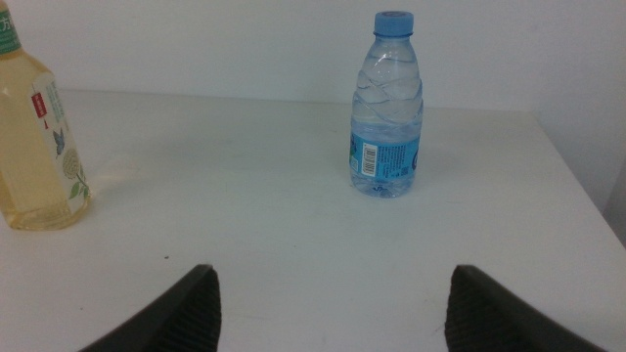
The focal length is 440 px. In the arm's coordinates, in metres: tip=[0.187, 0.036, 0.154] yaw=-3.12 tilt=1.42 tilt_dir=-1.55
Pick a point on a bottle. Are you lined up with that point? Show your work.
Bottle: at (387, 104)
Spot straight below the gripper: below the image
Offset right in the image ≈ 0.056 m
Offset up in the image ≈ 0.270 m
Image right, in the arm's axes = (cos(yaw), sin(yaw)) = (cos(-3.12), sin(-3.12)) = (-1.000, -0.022)
Image up, in the arm's axes = (-sin(yaw), cos(yaw)) = (0.022, -1.000)
Move = offset right × image right + offset up × image up = 0.056 × (-1.000, -0.022) + 0.270 × (0.022, -1.000) = (-0.050, -0.271) m
New position = tip + move = (0.187, 0.036) + (-0.050, -0.271) = (0.137, -0.235) m
Length of the move = √((-0.050)² + (-0.271)²) = 0.276 m
Lined up (within 0.02 m)? 0.276 ≥ 0.02, so no
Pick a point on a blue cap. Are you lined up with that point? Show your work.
Blue cap: at (392, 21)
Spot straight below the gripper: below the image
Offset right in the image ≈ 0.055 m
Offset up in the image ≈ 0.274 m
Image right, in the arm's axes = (cos(yaw), sin(yaw)) = (cos(-3.12), sin(-3.12)) = (-1.000, -0.022)
Image up, in the arm's axes = (-sin(yaw), cos(yaw)) = (0.022, -1.000)
Move = offset right × image right + offset up × image up = 0.055 × (-1.000, -0.022) + 0.274 × (0.022, -1.000) = (-0.049, -0.275) m
New position = tip + move = (0.187, 0.036) + (-0.049, -0.275) = (0.138, -0.239) m
Length of the move = √((-0.049)² + (-0.275)²) = 0.279 m
Lined up (within 0.02 m)? 0.279 ≥ 0.02, so no
